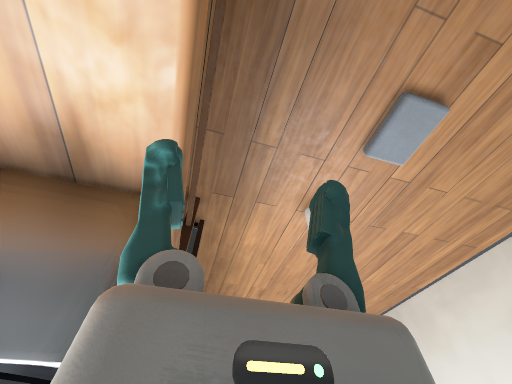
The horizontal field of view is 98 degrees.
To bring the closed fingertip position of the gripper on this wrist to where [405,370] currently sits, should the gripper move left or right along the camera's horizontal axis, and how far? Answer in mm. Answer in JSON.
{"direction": "right", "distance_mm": 33}

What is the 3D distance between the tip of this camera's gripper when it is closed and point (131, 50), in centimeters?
10.8

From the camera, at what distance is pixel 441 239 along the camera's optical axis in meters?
1.571

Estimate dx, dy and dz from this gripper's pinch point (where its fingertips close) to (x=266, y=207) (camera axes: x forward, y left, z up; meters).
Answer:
(1.227, -0.066, -0.102)

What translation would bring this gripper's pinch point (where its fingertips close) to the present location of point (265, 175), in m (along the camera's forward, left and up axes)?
(1.072, -0.053, 0.080)

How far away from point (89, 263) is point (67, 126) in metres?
0.102

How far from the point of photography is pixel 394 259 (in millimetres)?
1729

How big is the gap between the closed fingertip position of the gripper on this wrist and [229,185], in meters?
1.123

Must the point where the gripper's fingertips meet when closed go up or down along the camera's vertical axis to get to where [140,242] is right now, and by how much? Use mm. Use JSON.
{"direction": "down", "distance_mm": 24}

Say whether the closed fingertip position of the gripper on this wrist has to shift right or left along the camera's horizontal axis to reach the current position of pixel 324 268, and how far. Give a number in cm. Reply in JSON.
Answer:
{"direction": "right", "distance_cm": 2.9}

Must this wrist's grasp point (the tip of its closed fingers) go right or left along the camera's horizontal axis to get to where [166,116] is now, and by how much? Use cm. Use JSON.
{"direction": "left", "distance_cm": 6.3}

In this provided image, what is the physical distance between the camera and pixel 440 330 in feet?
6.104

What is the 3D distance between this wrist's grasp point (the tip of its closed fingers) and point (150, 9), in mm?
108

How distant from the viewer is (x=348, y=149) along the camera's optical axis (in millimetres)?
1096

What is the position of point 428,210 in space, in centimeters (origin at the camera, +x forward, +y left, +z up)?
(138.0, -106.6, -11.4)

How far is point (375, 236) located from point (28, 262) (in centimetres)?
172.4

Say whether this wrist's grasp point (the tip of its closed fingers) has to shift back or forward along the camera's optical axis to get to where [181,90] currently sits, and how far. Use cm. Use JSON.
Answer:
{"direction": "forward", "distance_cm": 2.9}

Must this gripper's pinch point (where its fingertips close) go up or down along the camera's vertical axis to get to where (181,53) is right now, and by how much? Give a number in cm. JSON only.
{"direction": "up", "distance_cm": 7.7}

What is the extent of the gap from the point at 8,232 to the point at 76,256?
0.157 feet

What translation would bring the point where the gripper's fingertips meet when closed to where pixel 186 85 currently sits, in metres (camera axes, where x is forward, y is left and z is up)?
(0.030, 0.045, 0.064)
